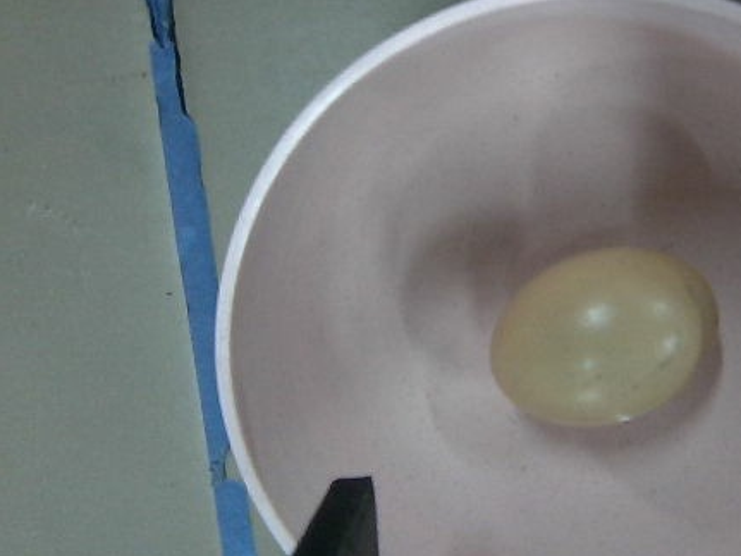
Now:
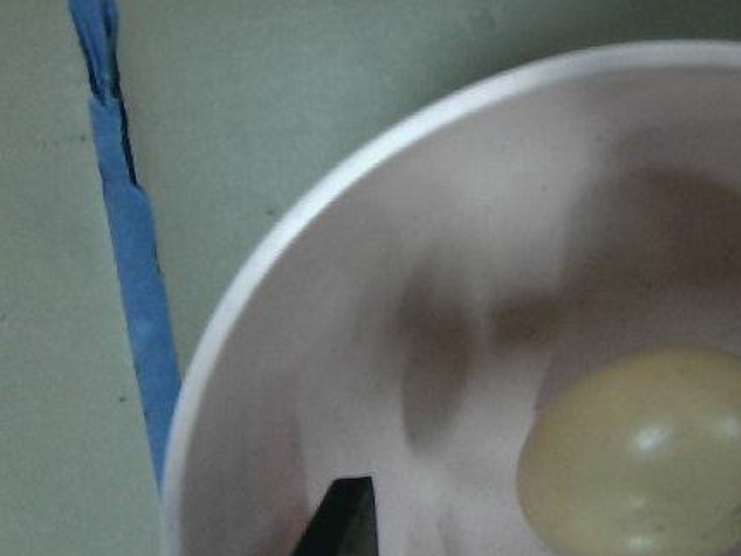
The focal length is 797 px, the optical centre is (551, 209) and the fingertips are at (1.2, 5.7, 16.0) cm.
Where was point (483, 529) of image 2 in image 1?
[465, 402]
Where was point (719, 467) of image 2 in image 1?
[648, 333]
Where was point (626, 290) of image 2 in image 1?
[585, 207]
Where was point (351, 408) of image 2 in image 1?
[358, 291]
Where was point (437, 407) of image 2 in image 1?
[428, 300]
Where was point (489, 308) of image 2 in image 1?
[472, 218]
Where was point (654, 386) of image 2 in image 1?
[600, 272]
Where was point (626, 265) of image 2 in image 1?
[585, 187]
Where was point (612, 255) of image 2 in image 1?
[574, 178]
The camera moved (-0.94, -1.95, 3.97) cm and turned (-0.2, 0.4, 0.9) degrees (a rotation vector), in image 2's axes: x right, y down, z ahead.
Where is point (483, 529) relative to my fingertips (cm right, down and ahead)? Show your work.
Match in image 1: (465, 402)
Lens distortion: small
Corrected for the turn = (465, 402) rotated by (0.2, -0.4, -0.9) degrees = (462, 401)
Parallax in y = 401 − 529 = -128 px
Pixels from centre = 401 − 209 = 192 px
Depth = (focal length × move down − pixels from centre × move ahead) ÷ parallax = (797 × (-1.95) − 192 × 3.97) ÷ (-128) = (-1554.15 − 762.24) ÷ (-128) = -2316.39 ÷ (-128) = 18.1 cm
Right of the camera = (x − centre x) × depth ÷ focal length = (483 − 551) × 18.1 ÷ 797 = -1.5 cm
Down from the camera = (y − centre y) × depth ÷ focal length = (529 − 209) × 18.1 ÷ 797 = 7.3 cm
From the fingertips = (right, down, depth) − fingertips = (-1.5, 7.3, 18.1) − (1.2, 5.7, 16.0) = (-2.7, 1.6, 2.1) cm
Between the fingers? no
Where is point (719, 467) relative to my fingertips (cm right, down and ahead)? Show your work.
Match in image 1: (648, 333)
Lens distortion: small
Corrected for the turn = (648, 333) rotated by (0.2, -0.4, -0.9) degrees = (644, 329)
Parallax in y = 329 − 467 = -138 px
Pixels from centre = 329 − 209 = 120 px
Depth = (focal length × move down − pixels from centre × move ahead) ÷ parallax = (797 × (-1.95) − 120 × 3.97) ÷ (-138) = (-1554.15 − 476.4) ÷ (-138) = -2030.55 ÷ (-138) = 14.7 cm
Right of the camera = (x − centre x) × depth ÷ focal length = (719 − 551) × 14.7 ÷ 797 = 3.1 cm
Down from the camera = (y − centre y) × depth ÷ focal length = (467 − 209) × 14.7 ÷ 797 = 4.8 cm
From the fingertips = (right, down, depth) − fingertips = (3.1, 4.8, 14.7) − (1.2, 5.7, 16.0) = (1.9, -0.9, -1.3) cm
Between the fingers? maybe
